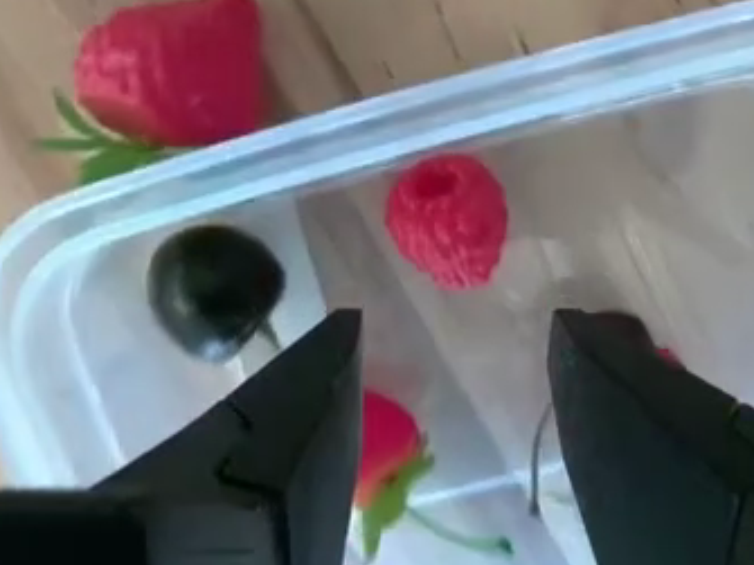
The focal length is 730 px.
What vertical offset, in the gripper frame, lies between the raspberry @ (446, 223) and the gripper's approach axis? Answer in centimeters. Leave out the unit. Positive means up. 1.1
Should the hand be moved left or right to match up with the strawberry @ (386, 446)? left
how far the dark berry @ (214, 287) from gripper fingers
Answer in centimeters. Leave out the unit. 4.8
